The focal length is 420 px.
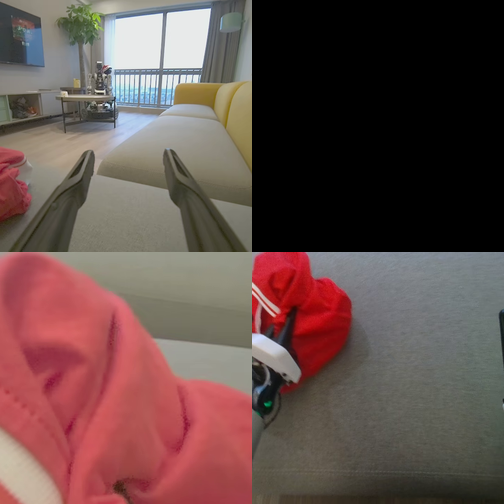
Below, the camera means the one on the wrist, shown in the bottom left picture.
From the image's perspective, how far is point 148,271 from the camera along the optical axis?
1.842ft

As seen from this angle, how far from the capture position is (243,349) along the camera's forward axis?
41.0 centimetres

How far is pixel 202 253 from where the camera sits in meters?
0.627

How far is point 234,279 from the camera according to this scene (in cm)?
61.8

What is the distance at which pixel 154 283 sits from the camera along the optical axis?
55.6 centimetres

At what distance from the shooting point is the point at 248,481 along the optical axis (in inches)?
4.65
